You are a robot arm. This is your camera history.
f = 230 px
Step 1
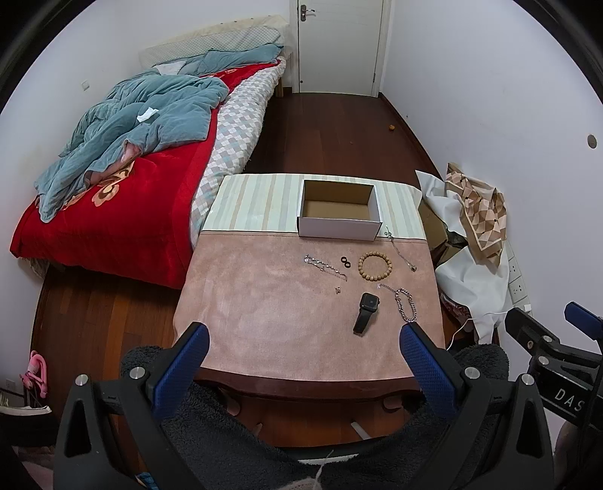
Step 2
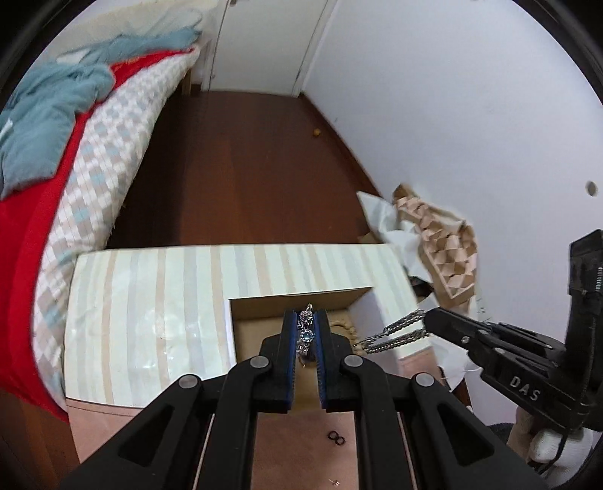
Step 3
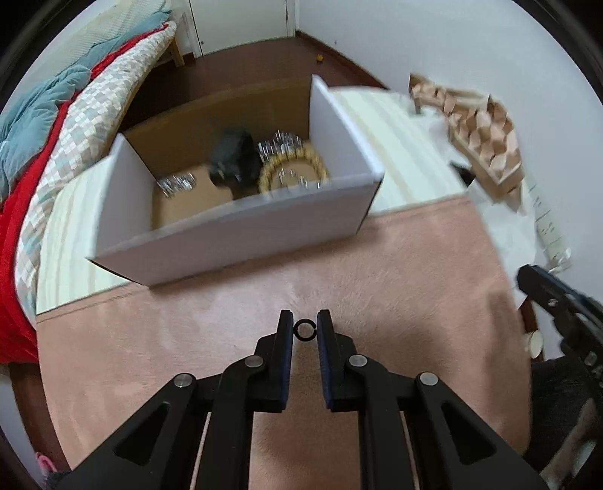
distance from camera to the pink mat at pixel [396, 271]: 17 cm
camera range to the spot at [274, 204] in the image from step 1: 58 cm
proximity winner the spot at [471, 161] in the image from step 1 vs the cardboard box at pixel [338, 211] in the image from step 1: the cardboard box at pixel [338, 211] in the image from step 1
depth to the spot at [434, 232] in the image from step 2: 81 cm
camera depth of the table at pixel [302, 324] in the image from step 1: 43 cm
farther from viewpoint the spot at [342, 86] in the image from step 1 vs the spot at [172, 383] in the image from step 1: the spot at [342, 86] in the image from step 1
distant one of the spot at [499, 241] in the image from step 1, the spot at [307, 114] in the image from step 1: the spot at [307, 114] in the image from step 1
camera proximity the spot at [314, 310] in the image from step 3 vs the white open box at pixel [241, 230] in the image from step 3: the white open box at pixel [241, 230] in the image from step 3
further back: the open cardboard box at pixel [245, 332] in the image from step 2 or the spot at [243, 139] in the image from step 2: the spot at [243, 139] in the image from step 2
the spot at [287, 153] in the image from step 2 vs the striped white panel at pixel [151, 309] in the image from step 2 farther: the spot at [287, 153] in the image from step 2
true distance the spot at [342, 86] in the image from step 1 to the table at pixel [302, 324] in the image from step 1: 249 cm
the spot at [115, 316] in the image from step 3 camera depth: 15 cm
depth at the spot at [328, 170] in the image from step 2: 129 cm
